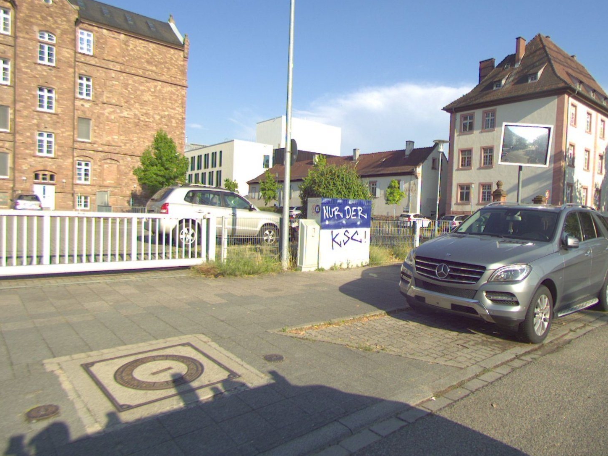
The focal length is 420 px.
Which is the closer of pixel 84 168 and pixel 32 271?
pixel 32 271

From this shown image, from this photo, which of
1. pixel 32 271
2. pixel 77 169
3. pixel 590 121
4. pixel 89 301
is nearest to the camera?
pixel 89 301

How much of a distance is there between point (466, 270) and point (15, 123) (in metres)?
42.2

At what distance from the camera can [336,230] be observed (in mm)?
9796

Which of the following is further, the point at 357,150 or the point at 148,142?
the point at 357,150

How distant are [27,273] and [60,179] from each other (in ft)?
119

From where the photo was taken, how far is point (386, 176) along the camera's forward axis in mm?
47945

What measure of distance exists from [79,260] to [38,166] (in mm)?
34460

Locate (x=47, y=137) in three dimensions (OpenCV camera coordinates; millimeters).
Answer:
(-26954, -9169, 45562)

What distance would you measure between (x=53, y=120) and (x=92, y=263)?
117ft

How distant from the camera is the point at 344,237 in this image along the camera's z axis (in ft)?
32.8

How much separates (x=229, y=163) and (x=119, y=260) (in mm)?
73429

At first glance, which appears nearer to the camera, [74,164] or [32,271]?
[32,271]

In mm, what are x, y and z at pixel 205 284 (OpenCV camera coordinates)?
(-1717, 943, 7427)

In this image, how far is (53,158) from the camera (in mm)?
37928

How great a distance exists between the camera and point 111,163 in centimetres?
4142

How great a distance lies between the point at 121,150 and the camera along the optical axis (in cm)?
4169

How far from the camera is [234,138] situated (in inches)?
3106

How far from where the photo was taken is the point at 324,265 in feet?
31.4

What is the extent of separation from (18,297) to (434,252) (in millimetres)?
5721

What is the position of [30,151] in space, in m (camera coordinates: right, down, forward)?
(-23.28, -6.30, 37.03)

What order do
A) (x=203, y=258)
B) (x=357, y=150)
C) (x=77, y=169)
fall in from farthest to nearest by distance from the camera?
(x=357, y=150) → (x=77, y=169) → (x=203, y=258)

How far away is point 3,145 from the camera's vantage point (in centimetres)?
3644
